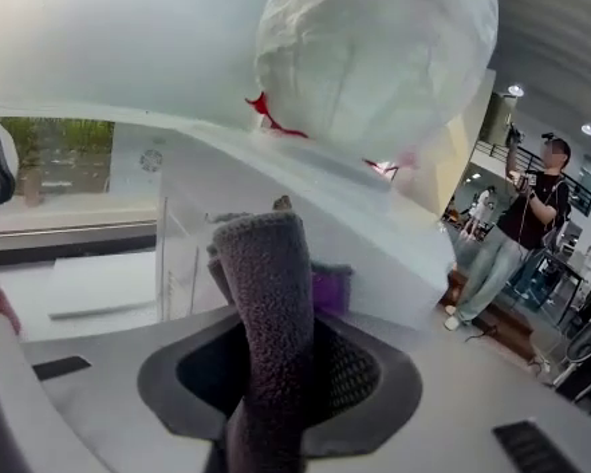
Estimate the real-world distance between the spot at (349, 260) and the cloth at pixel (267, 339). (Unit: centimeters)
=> Estimated: 5.3 cm.
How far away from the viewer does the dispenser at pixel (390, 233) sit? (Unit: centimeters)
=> About 10.9 cm from the camera.
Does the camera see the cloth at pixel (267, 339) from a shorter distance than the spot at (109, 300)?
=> Yep
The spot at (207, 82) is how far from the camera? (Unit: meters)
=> Roughly 0.498 m from the viewpoint.
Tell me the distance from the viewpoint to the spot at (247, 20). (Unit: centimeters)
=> 44.4 cm or so.
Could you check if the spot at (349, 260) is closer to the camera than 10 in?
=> Yep
